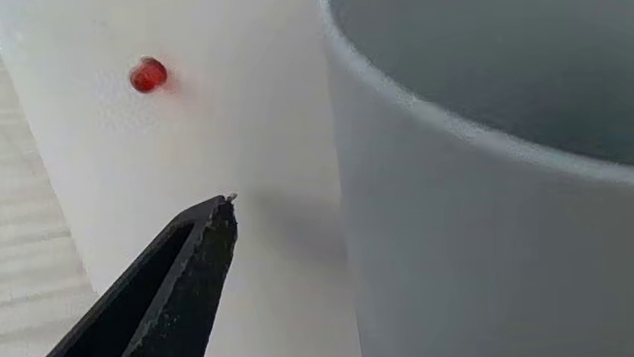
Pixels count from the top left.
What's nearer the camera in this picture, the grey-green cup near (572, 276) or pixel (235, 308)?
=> grey-green cup near (572, 276)
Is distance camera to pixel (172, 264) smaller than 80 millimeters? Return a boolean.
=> false
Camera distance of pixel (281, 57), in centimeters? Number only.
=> 11
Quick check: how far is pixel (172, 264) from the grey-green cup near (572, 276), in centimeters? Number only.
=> 7
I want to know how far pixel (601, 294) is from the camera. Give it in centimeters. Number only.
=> 6
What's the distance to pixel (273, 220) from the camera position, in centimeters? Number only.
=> 13
